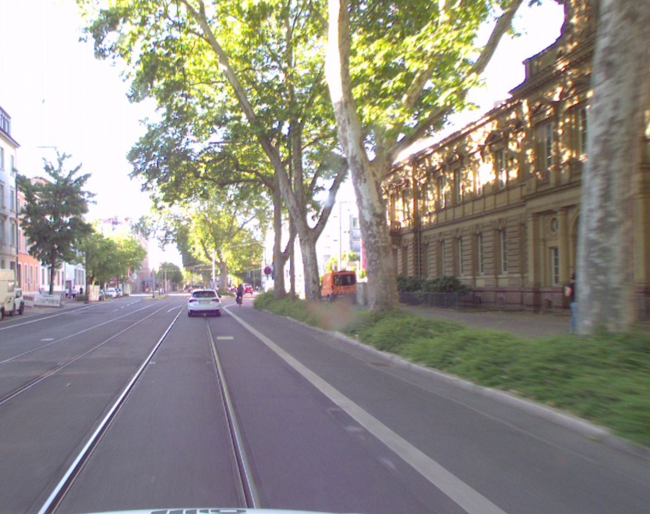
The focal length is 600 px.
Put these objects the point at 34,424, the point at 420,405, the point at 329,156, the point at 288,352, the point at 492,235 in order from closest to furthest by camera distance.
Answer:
1. the point at 34,424
2. the point at 420,405
3. the point at 288,352
4. the point at 329,156
5. the point at 492,235

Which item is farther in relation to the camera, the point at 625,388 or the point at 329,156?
the point at 329,156

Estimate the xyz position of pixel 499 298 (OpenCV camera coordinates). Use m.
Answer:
(8.59, 2.25, 34.10)

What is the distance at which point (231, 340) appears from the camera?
1657 centimetres

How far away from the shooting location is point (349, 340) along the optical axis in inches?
641

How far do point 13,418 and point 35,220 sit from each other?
45525 millimetres

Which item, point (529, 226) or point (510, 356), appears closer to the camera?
point (510, 356)

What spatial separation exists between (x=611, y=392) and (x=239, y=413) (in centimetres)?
397

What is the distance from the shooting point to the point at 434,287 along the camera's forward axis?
34.6 m

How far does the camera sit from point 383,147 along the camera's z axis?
1906 centimetres

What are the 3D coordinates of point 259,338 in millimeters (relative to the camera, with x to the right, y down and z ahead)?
(-2022, 2323, 17063)

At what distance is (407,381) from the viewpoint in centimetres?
1017

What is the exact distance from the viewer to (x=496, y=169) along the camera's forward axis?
113 ft

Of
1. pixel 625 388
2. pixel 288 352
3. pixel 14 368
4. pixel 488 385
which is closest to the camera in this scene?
pixel 625 388

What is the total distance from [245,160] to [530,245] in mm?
16358

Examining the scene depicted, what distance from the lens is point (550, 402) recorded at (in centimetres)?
798

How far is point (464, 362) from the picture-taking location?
389 inches

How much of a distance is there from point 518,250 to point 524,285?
67.1 inches

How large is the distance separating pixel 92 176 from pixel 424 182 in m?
28.2

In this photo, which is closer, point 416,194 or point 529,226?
point 529,226

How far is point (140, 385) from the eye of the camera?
8755mm

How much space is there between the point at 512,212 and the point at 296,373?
81.0ft

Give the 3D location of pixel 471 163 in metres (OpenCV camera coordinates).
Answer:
(7.75, -5.20, 37.10)
